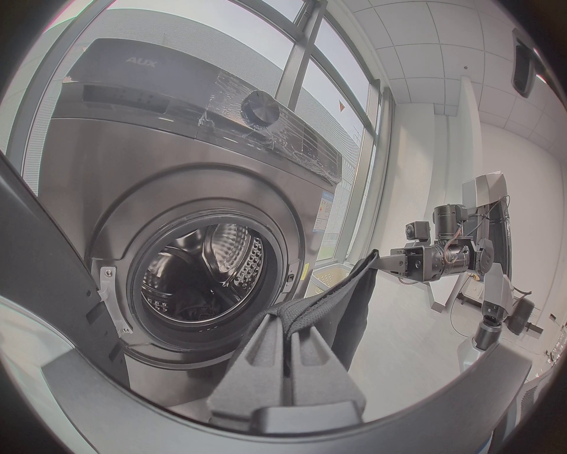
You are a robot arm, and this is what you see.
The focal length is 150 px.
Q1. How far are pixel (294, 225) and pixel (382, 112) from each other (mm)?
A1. 2843 mm.

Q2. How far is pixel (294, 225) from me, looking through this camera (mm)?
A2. 353 mm.

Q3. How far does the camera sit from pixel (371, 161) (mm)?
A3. 1935 mm.

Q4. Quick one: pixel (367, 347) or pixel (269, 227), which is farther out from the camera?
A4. Pixel (367, 347).

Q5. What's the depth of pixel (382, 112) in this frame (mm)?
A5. 1834 mm.

